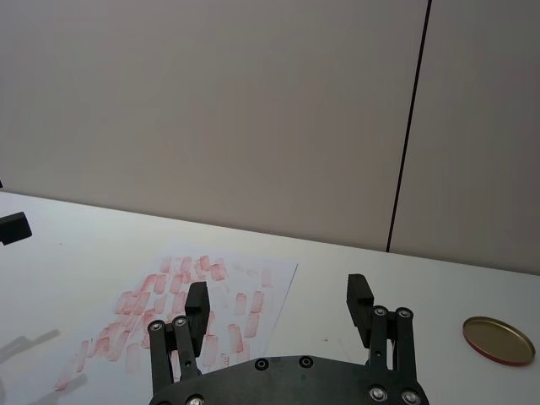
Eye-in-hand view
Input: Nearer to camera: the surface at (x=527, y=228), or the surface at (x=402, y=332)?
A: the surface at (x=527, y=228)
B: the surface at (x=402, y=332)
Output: B: the surface at (x=402, y=332)
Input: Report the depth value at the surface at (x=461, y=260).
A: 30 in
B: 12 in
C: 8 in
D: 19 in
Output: D: 19 in
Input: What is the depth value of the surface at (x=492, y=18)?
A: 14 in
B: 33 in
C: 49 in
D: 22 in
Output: A: 14 in
